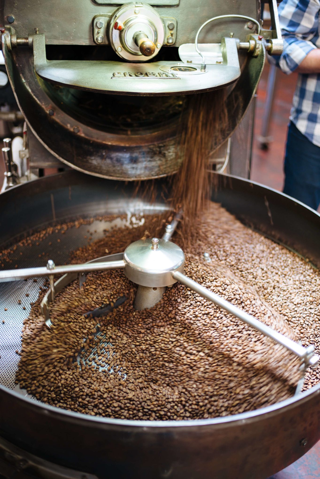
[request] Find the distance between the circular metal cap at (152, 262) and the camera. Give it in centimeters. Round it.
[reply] 130 cm
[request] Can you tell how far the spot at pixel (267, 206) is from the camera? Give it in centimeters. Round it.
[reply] 161 cm
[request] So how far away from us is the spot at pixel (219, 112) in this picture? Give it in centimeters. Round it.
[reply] 147 cm
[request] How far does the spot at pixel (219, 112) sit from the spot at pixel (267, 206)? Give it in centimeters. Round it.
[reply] 28 cm
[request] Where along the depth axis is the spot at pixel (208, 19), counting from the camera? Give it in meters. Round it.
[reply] 1.33 m
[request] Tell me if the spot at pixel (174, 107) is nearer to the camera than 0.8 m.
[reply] no
